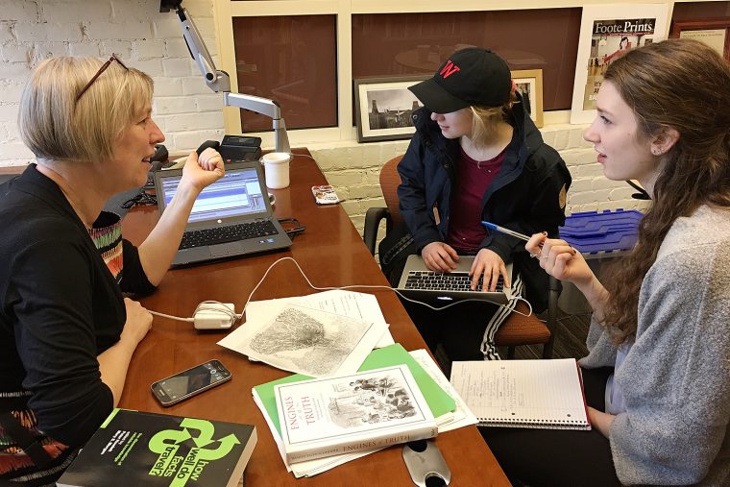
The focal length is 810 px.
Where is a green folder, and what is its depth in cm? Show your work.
Location: (373, 362)
Edge pixels: (255, 389), (430, 377)
Size in the image = √((430 - 255)² + (389 - 377)²) = 175 px
Actual size ≈ 29.3 cm
Distance = focal length × actual size / size in the image = 810 × 29.3 / 175 = 135.6 cm
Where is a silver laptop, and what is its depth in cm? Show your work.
Location: (226, 215)
Edge pixels: (158, 206), (280, 225)
Size in the image = √((280 - 158)² + (225 - 206)²) = 123 px
Actual size ≈ 28.8 cm
Distance = focal length × actual size / size in the image = 810 × 28.8 / 123 = 189.7 cm
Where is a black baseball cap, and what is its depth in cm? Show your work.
Location: (466, 82)
Edge pixels: (416, 95), (509, 71)
Size in the image = √((509 - 416)² + (95 - 71)²) = 96 px
Actual size ≈ 22.3 cm
Distance = focal length × actual size / size in the image = 810 × 22.3 / 96 = 188.2 cm
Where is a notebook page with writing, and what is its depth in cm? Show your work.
Location: (523, 393)
Edge pixels: (451, 382), (585, 402)
Size in the image = √((585 - 451)² + (402 - 382)²) = 135 px
Actual size ≈ 25.9 cm
Distance = focal length × actual size / size in the image = 810 × 25.9 / 135 = 155.4 cm
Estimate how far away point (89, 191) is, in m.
1.408
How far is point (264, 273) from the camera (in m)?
1.707
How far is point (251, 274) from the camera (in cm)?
170.3
